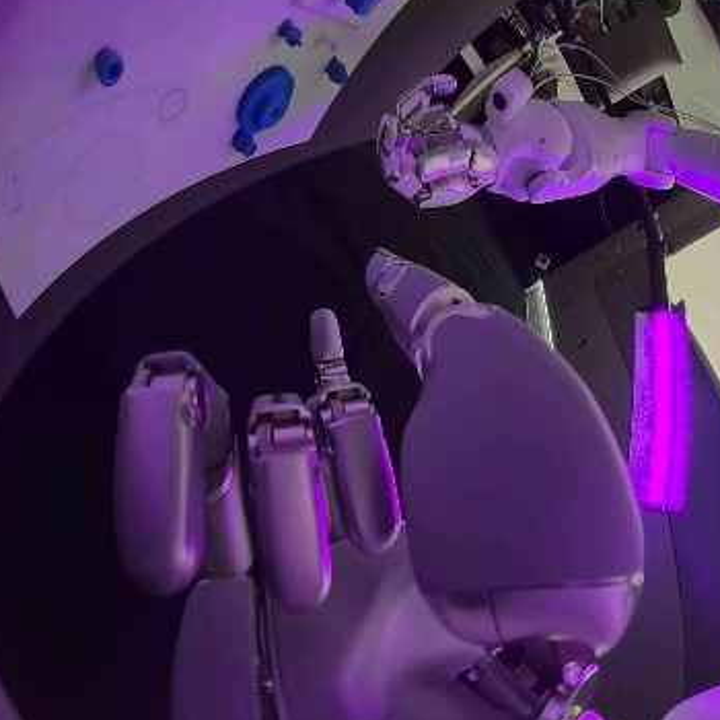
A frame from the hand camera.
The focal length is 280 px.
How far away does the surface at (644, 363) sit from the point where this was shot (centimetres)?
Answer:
39.2 cm
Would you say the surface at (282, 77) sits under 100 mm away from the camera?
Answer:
No
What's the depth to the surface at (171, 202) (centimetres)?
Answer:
25.1 cm
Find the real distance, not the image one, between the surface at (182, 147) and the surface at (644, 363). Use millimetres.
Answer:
800 mm
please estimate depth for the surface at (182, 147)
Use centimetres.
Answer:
18.7 cm
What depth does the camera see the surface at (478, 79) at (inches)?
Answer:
45.4 in
